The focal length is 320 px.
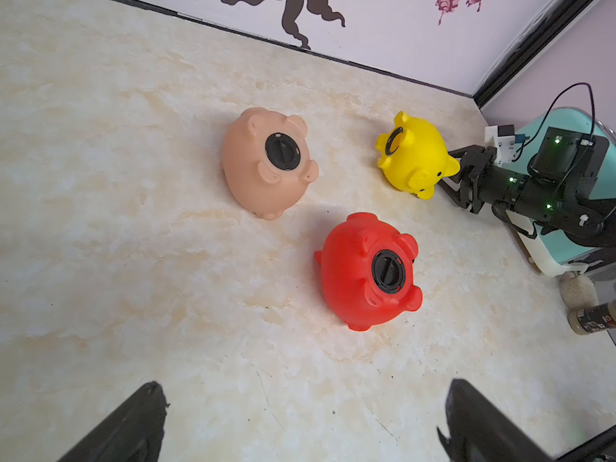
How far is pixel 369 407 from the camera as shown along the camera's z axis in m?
0.36

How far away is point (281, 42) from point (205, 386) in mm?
607

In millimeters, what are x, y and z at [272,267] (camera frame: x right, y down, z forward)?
(-43, 41, 385)

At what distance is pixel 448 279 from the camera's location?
0.49 meters

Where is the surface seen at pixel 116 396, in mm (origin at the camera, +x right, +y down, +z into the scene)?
(-165, 133, 273)

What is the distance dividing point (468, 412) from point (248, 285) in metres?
0.30

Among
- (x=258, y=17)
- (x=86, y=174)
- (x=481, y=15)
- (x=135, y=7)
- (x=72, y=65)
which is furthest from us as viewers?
(x=481, y=15)

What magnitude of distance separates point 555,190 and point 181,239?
0.50 meters

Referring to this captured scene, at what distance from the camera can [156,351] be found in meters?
0.30

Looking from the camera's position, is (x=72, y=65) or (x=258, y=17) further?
(x=258, y=17)

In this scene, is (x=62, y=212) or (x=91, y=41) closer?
(x=62, y=212)

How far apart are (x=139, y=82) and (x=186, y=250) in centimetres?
24.6

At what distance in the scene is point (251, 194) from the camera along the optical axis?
354 millimetres

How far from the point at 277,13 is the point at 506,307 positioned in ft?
2.09

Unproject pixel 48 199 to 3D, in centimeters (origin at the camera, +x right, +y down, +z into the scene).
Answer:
(-26.6, -3.0, 31.7)

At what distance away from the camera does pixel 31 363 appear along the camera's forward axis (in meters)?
0.26

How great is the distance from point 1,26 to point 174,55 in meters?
0.20

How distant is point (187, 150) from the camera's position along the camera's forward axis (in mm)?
409

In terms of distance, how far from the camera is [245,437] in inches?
11.77

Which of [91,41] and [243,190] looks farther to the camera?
[91,41]

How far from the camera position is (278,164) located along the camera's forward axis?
1.112 feet

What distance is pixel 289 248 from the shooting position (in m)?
0.41

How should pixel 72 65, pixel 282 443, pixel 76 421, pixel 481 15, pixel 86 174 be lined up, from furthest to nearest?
pixel 481 15 → pixel 72 65 → pixel 86 174 → pixel 282 443 → pixel 76 421
